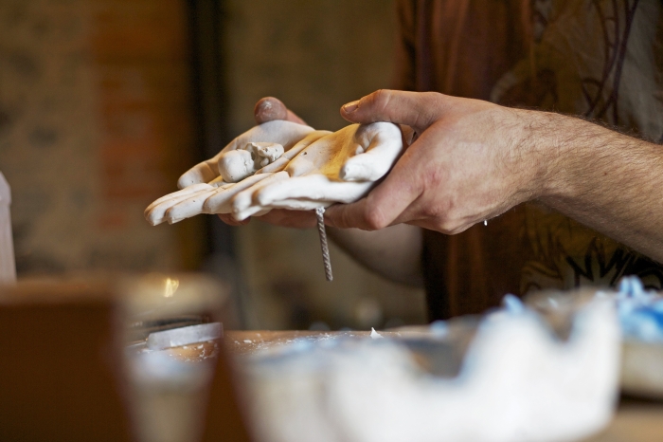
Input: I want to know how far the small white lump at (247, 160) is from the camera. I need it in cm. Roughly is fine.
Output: 51cm
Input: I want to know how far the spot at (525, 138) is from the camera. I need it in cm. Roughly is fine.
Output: 47cm
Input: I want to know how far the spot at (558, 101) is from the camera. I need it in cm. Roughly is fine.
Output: 64cm
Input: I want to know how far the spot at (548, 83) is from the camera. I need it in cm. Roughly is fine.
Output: 64cm
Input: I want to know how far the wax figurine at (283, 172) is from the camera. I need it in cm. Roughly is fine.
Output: 46cm
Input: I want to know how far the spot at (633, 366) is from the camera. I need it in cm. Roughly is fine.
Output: 28cm
